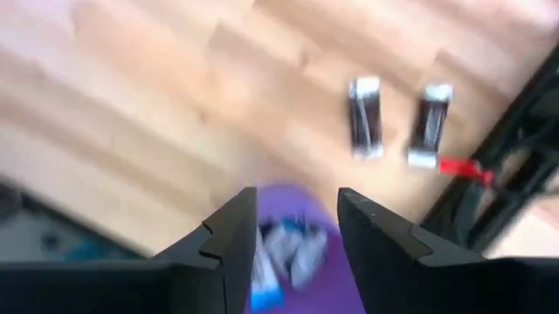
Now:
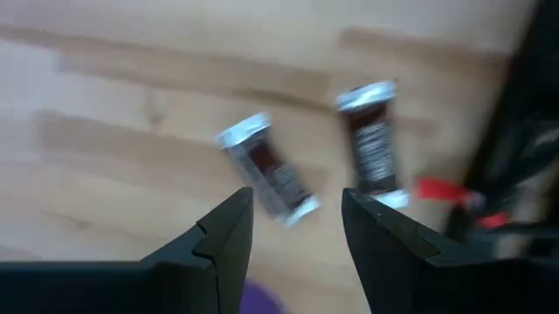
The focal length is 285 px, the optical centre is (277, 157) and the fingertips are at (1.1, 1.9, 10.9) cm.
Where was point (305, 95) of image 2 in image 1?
[406, 78]
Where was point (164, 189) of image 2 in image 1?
[286, 111]
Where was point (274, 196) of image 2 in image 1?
[367, 135]
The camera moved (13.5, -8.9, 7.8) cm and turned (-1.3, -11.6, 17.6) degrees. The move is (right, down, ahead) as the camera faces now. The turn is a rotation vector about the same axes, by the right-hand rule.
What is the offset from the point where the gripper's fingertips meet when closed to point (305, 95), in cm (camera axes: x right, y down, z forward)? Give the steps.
Same point in image 1: (406, 78)
Lens distortion: small
Without the rotation = (406, 78) rotated by (1.3, 11.6, -17.6) degrees = (448, 12)
Disparity in x = 448 - 305 = 143 px
Pixels from centre = 448 - 277 = 171 px
Depth = (focal length * move right - pixels from centre * move ahead) / disparity = (285 * 13.5 - 171 * 7.8) / 143 = (3847.5 - 1333.8) / 143 = 2513.7 / 143 = 17.6 cm
Right of the camera = (x - centre x) * depth / focal length = (305 - 277) * 17.6 / 285 = 1.7 cm
Down from the camera = (y - centre y) * depth / focal length = (95 - 157) * 17.6 / 285 = -3.8 cm
Offset = (right, down, depth) - fingertips = (1.7, -3.8, 17.6) - (1.1, 1.9, 10.9) = (0.6, -5.7, 6.7) cm
Between the fingers? no
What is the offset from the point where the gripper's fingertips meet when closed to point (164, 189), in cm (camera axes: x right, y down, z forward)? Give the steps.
Same point in image 1: (286, 111)
Lens distortion: small
Without the rotation = (286, 111) rotated by (1.3, 11.6, -17.6) degrees = (328, 94)
Disparity in x = 328 - 164 = 164 px
Pixels from centre = 328 - 277 = 51 px
Depth = (focal length * move right - pixels from centre * move ahead) / disparity = (285 * 13.5 - 51 * 7.8) / 164 = (3847.5 - 397.8) / 164 = 3449.7 / 164 = 21.0 cm
Right of the camera = (x - centre x) * depth / focal length = (164 - 277) * 21.0 / 285 = -8.3 cm
Down from the camera = (y - centre y) * depth / focal length = (189 - 157) * 21.0 / 285 = 2.4 cm
Offset = (right, down, depth) - fingertips = (-8.3, 2.4, 21.0) - (1.1, 1.9, 10.9) = (-9.4, 0.5, 10.1) cm
Between the fingers? no
